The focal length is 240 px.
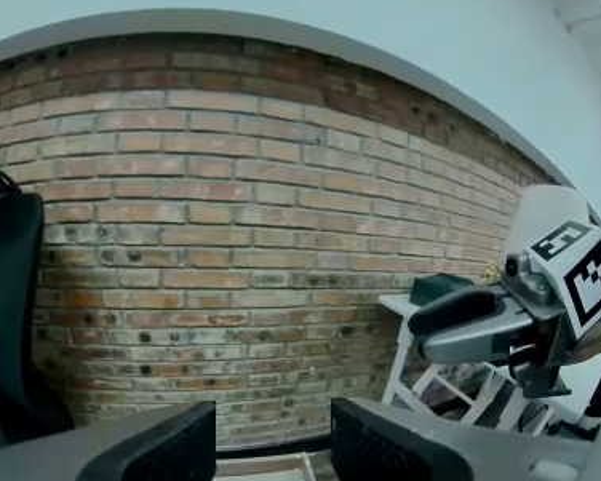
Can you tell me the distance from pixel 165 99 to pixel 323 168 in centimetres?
46.3

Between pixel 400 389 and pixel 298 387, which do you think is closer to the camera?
pixel 400 389

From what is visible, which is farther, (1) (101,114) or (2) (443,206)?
(2) (443,206)

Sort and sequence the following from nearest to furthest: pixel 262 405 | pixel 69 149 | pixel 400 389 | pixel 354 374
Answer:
pixel 69 149, pixel 400 389, pixel 262 405, pixel 354 374

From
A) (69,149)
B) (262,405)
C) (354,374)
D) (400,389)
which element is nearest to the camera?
(69,149)

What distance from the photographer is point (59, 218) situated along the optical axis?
48.0 cm

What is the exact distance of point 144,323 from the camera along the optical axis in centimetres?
57.9

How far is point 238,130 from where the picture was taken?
0.614 meters

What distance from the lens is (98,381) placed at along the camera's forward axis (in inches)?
21.21

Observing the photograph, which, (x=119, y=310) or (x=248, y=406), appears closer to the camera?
(x=119, y=310)

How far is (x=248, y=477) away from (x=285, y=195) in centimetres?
75.4

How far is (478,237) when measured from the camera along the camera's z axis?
96.2cm

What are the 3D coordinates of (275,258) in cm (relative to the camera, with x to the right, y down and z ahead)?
(-6.9, 4.9, 68.0)

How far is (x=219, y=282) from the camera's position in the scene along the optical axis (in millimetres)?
637

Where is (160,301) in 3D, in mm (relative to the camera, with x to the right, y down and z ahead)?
(-382, 159, 589)

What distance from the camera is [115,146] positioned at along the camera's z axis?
51.8 cm

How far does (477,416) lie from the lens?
1.422 feet

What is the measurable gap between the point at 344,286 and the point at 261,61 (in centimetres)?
70.7

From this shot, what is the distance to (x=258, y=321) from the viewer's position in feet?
2.251

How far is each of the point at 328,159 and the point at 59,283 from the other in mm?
842

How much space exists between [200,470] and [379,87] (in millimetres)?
932

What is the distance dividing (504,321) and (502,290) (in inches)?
2.71

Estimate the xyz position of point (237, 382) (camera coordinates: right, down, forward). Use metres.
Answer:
(-0.202, 0.460, 0.689)
